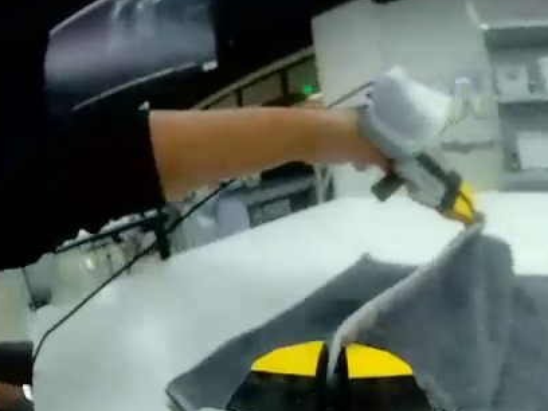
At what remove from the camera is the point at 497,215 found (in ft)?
1.716

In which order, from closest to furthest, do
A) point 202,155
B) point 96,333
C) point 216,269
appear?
1. point 202,155
2. point 96,333
3. point 216,269

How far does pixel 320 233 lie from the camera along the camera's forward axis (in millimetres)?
672

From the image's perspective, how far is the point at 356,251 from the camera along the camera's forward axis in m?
0.500

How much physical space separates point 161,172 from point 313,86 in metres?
3.665

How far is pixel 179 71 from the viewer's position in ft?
1.939

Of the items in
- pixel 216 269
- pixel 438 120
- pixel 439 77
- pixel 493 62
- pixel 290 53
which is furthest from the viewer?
pixel 290 53

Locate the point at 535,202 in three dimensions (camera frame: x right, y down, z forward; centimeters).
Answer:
(73.5, -1.7, 55.7)

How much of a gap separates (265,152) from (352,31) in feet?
9.136

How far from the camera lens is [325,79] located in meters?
2.675

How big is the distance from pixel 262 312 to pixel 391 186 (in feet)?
0.714

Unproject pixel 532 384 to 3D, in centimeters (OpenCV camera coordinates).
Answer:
(16.9, 12.5, 10.2)

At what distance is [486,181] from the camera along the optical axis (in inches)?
78.96

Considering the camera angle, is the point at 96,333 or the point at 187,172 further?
the point at 96,333

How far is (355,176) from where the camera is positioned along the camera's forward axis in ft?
8.789

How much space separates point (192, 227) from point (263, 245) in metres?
2.257

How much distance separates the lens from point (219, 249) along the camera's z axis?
0.695 m

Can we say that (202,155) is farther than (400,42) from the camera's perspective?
No

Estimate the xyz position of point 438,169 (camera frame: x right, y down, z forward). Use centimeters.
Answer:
(17.3, -4.0, 26.5)

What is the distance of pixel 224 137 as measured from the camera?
0.269 m

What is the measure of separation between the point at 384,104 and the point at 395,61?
2690 mm

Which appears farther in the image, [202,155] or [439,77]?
[439,77]

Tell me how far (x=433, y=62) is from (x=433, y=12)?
55.8 cm
